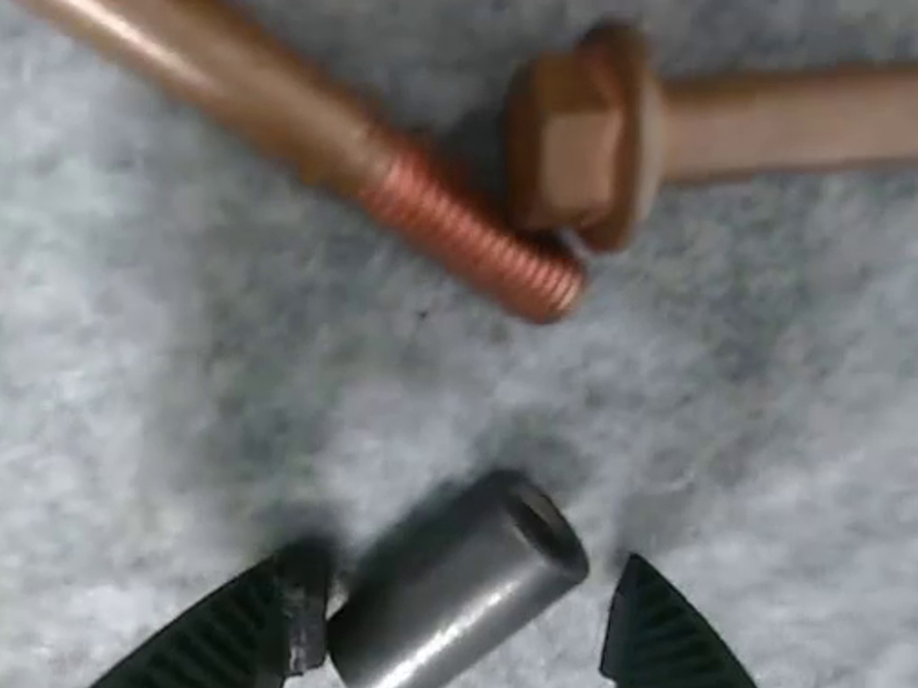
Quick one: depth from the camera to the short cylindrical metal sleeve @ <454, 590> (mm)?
The depth is 105 mm.
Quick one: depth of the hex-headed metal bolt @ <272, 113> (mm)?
The depth is 76 mm.
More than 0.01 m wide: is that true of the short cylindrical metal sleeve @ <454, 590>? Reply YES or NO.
YES
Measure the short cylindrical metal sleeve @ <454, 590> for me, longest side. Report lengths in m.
Around 0.037 m, longest side.
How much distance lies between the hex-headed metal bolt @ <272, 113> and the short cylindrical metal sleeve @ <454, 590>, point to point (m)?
Best guess: 0.060 m.
